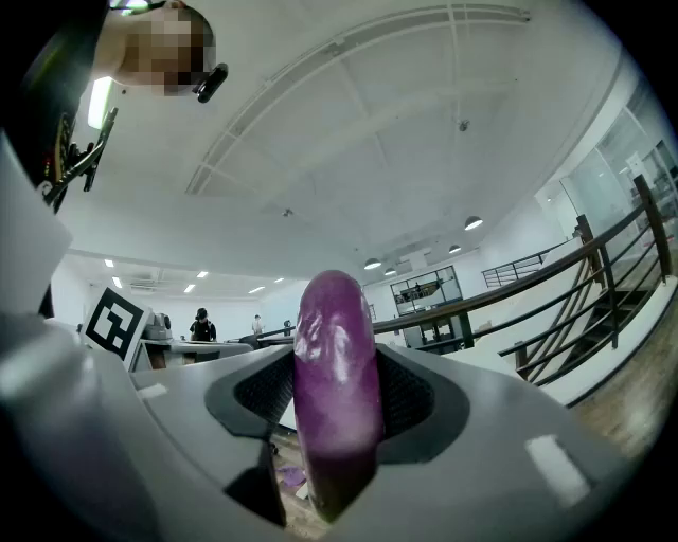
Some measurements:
Which sits in front relative to the camera, the point at (353,144) or the point at (455,181)?
(a) the point at (353,144) (b) the point at (455,181)
(a) the point at (353,144)
Is the point at (263,173) located more distant from the camera compared to the point at (348,178)?
(a) Yes (b) No
(b) No
What distance is the point at (422,143) from the camera at?
(a) 1.22 metres (b) 3.66 metres (c) 1.76 metres (d) 2.54 metres
(d) 2.54 metres
